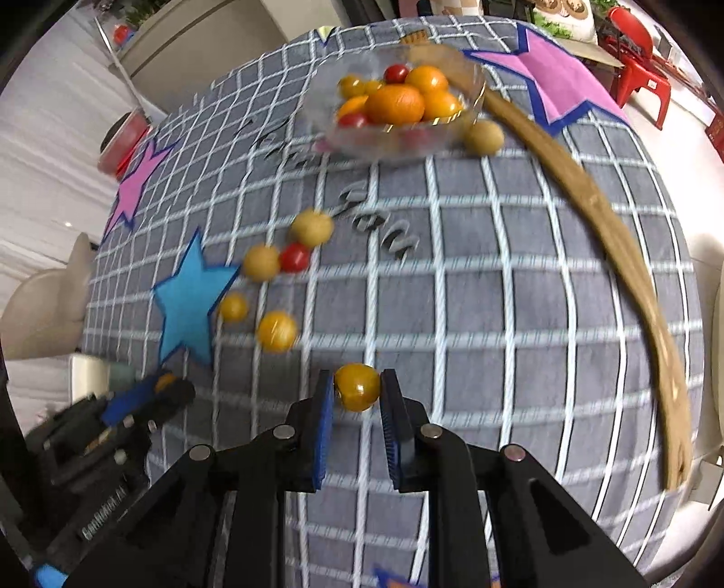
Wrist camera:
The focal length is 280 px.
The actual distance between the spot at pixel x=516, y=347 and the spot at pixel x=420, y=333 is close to 54 millimeters.
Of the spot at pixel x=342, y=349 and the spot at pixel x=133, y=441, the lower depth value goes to the spot at pixel x=133, y=441.
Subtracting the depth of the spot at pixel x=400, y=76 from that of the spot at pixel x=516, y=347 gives -29 millimeters.
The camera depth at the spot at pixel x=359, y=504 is 138 millimeters.
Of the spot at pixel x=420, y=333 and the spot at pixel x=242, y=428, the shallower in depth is the spot at pixel x=420, y=333.
